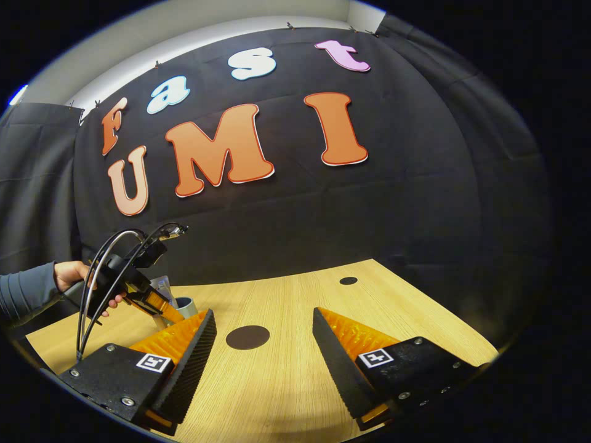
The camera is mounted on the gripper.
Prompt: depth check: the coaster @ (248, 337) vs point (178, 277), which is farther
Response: point (178, 277)

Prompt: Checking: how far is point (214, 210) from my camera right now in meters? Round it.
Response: about 0.62 m

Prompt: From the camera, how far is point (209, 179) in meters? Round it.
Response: about 0.60 m

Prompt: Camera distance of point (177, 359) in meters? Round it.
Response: about 0.06 m

